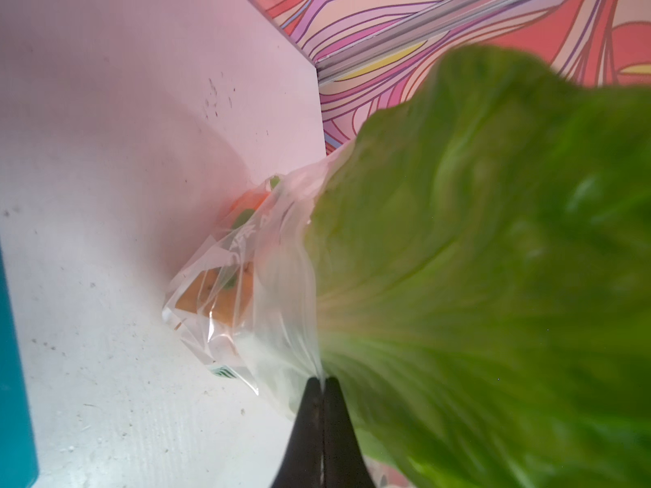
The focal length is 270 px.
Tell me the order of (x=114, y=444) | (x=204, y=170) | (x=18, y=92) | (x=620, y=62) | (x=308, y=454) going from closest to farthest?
(x=308, y=454) → (x=18, y=92) → (x=114, y=444) → (x=204, y=170) → (x=620, y=62)

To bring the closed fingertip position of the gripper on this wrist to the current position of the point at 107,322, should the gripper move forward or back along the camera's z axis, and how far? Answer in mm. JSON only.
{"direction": "forward", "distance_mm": 112}

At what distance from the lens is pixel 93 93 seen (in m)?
0.21

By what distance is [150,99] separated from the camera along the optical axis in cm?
25.2

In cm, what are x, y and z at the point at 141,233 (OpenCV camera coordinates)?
(-16.1, -0.9, 23.4)

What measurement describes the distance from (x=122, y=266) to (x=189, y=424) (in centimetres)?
15.4

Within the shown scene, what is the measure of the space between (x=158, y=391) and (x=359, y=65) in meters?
0.66

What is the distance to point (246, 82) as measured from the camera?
0.38 meters

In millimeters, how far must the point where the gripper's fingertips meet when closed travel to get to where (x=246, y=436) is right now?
292

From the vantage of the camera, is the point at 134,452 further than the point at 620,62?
No

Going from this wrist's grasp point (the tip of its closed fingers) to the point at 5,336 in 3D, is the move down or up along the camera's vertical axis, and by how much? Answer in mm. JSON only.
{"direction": "up", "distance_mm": 19}

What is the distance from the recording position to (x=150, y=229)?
24.2cm

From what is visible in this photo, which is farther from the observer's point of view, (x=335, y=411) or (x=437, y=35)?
(x=437, y=35)

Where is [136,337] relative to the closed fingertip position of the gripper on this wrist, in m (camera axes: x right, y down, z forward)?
(-0.155, 0.023, 0.130)

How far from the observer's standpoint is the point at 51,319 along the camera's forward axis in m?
0.18

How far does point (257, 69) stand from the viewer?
0.40 metres

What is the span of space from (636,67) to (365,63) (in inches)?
17.56

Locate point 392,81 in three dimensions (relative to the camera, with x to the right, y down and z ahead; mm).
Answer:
(143, -327, 584)

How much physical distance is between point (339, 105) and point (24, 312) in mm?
628

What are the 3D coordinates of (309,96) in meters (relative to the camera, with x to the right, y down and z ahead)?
(-0.033, -0.278, 0.545)

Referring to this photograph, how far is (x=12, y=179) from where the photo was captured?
168 mm

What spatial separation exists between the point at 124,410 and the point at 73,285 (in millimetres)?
100

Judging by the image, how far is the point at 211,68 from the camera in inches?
12.73

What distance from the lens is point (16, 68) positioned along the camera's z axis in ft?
0.57

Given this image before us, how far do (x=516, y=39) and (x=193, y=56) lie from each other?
541 mm

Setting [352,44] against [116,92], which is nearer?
[116,92]

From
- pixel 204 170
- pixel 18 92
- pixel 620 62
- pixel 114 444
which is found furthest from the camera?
pixel 620 62
